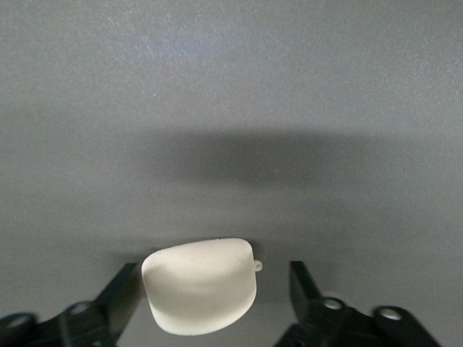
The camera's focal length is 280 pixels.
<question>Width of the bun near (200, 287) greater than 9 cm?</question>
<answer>No</answer>
